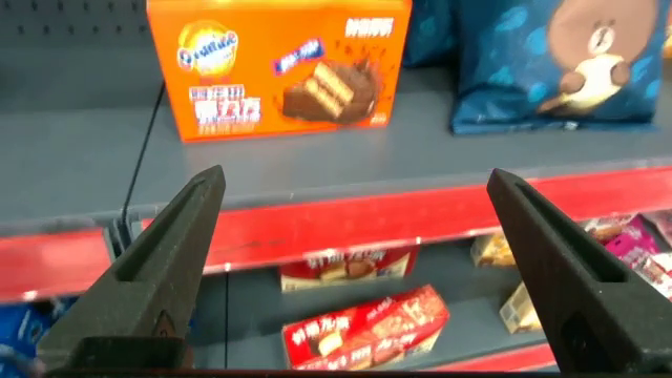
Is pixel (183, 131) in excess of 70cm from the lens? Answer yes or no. no
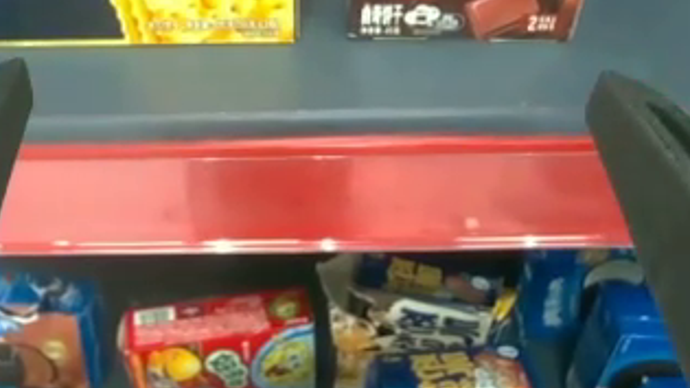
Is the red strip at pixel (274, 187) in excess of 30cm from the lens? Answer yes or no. no
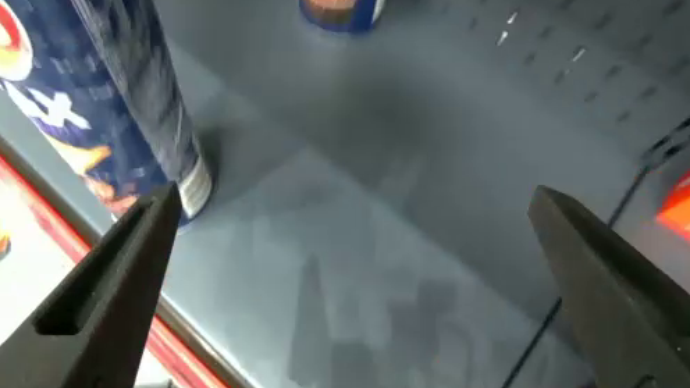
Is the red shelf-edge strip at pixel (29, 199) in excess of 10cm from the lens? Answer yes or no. yes
